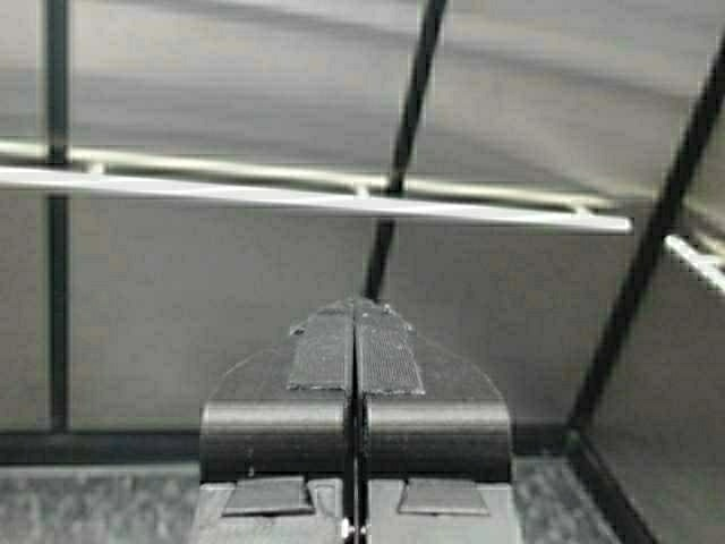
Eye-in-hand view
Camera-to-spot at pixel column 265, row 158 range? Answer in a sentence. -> The spot at pixel column 265, row 158 sits about 1.22 m away.
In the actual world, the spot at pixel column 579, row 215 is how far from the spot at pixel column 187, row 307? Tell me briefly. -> Roughly 0.72 m.
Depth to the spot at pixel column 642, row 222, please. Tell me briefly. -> 1.47 m, roughly.
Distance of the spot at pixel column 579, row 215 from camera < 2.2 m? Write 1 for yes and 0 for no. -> 1
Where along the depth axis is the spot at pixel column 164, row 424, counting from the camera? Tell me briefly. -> Estimated at 1.47 m.
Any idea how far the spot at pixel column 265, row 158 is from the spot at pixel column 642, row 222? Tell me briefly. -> About 0.75 m apart.
